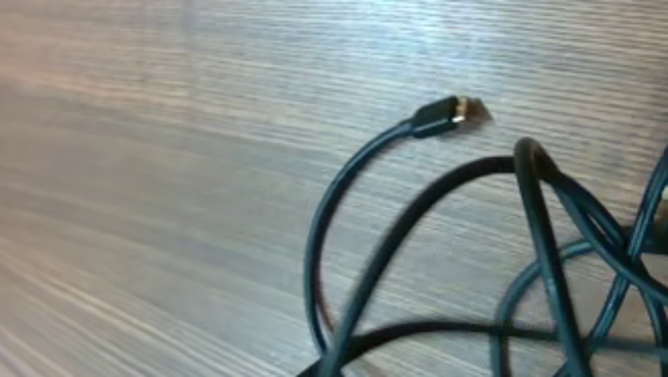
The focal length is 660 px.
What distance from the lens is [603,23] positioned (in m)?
0.236

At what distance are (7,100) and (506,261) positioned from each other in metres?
0.397

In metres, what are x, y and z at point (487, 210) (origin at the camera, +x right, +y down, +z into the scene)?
(0.066, 0.010, 0.277)

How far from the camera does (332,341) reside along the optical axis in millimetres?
340

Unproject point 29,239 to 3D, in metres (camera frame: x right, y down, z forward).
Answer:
(-0.222, 0.039, 0.524)

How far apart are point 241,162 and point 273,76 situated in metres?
0.052

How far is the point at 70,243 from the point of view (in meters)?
0.489

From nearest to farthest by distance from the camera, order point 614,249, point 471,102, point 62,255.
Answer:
point 614,249
point 471,102
point 62,255

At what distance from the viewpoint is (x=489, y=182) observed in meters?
0.274

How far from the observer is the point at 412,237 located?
30.3cm

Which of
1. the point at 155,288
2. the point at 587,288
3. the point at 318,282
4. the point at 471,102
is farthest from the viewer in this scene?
the point at 155,288

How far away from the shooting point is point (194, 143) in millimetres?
390

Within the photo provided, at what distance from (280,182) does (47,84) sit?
213mm

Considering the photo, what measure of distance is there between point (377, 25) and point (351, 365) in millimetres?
168

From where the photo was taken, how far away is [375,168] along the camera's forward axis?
1.021ft

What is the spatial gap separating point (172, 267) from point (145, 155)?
0.070 meters

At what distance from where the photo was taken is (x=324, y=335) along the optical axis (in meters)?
0.347

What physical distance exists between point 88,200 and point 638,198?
35.8cm

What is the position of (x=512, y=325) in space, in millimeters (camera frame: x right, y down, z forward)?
(77, 59, 275)

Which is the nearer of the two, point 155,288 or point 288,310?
point 288,310

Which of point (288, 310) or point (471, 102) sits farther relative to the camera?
point (288, 310)

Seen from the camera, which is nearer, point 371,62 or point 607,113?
point 607,113

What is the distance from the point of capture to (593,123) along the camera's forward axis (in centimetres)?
24.3
